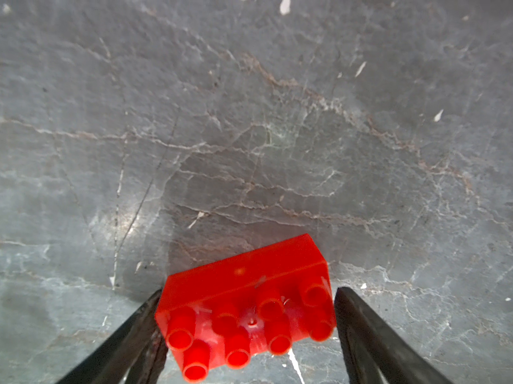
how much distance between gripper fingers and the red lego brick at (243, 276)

Approx. 0.026 m.

